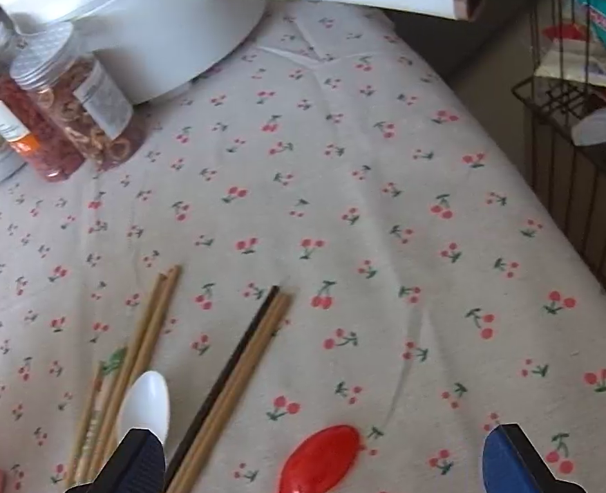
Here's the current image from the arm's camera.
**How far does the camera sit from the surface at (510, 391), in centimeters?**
22.2 centimeters

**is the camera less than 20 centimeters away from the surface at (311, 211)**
no

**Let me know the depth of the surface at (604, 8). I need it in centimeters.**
28.9 centimeters

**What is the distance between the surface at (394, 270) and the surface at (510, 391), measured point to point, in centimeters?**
9.4 centimeters

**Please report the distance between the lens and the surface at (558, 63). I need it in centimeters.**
39.2 centimeters

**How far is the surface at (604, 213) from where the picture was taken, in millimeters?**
428 millimeters

